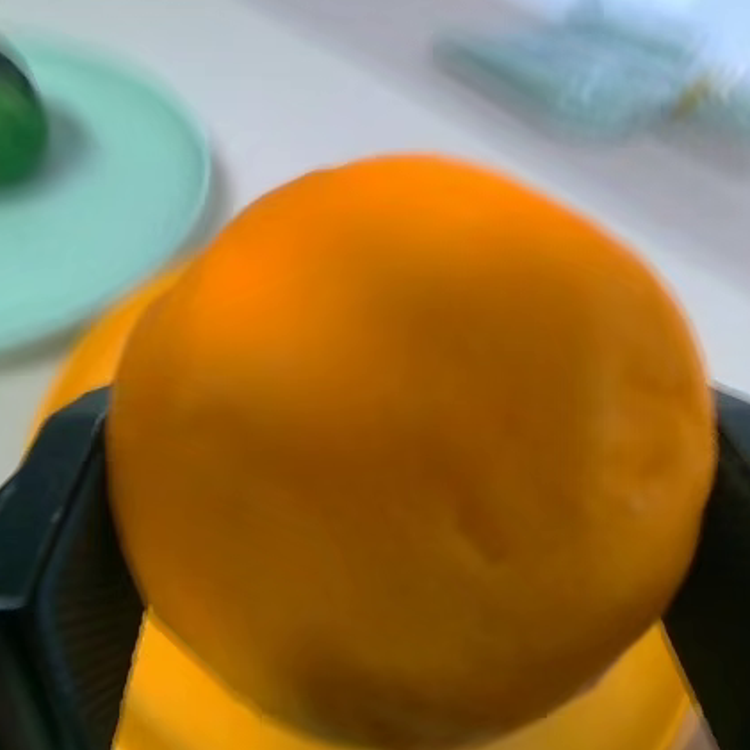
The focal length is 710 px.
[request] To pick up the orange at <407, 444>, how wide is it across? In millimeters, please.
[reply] 57 millimeters
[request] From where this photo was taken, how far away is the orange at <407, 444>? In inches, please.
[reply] 2.4 inches
